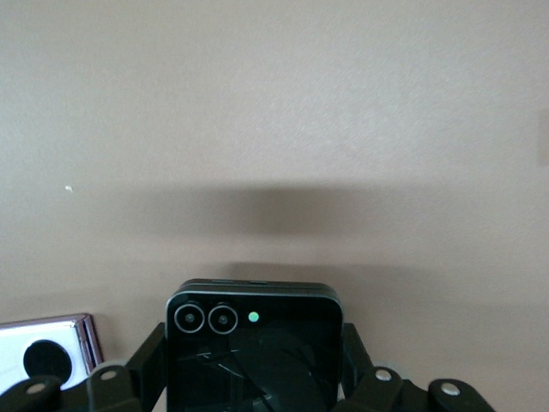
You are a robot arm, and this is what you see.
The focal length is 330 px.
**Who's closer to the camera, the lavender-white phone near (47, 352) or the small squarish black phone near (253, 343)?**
The small squarish black phone

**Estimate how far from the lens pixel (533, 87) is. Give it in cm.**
~16.9 cm

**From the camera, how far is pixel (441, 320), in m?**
~0.192 m

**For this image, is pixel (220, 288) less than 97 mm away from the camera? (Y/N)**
N

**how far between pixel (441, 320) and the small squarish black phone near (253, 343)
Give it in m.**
~0.121 m

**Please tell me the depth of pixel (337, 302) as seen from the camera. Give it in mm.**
~133 mm

